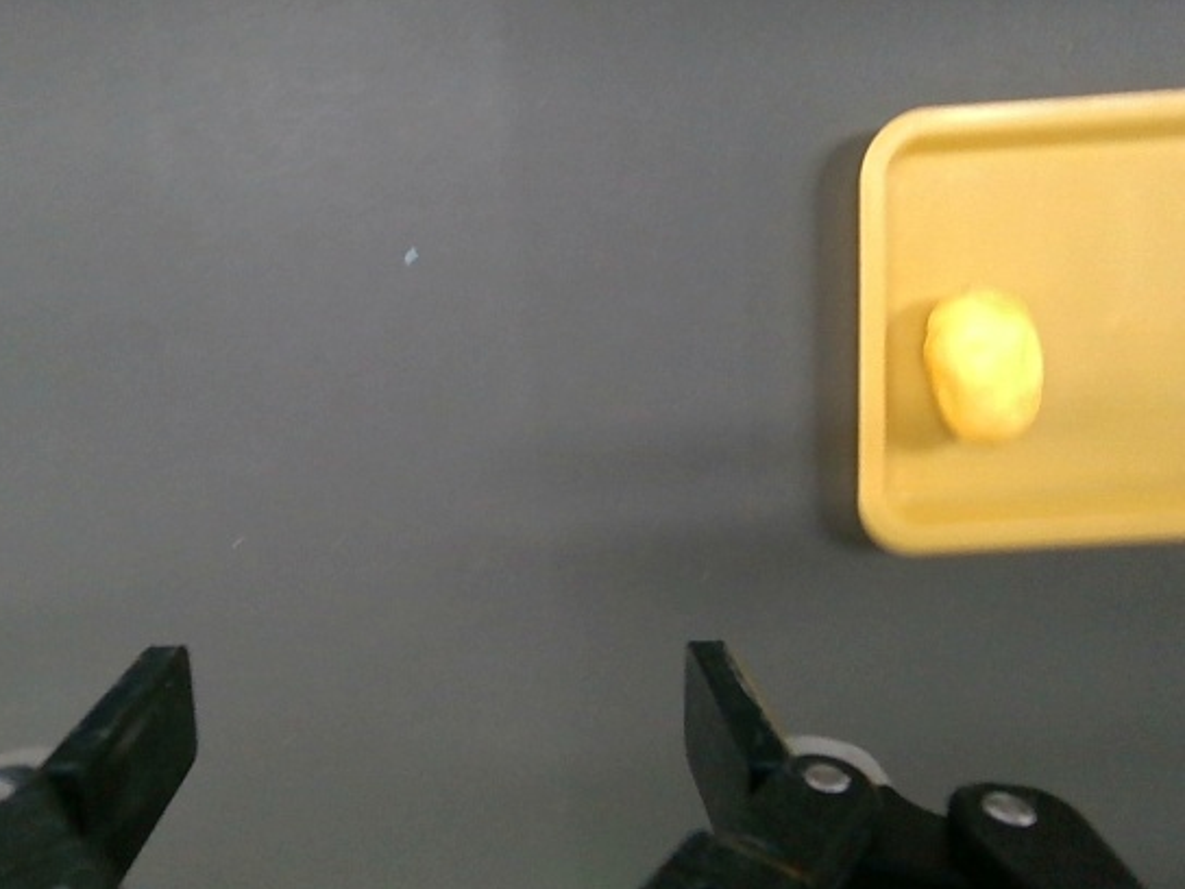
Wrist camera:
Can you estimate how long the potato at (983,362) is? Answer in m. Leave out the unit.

0.09

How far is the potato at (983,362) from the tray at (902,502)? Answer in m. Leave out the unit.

0.11

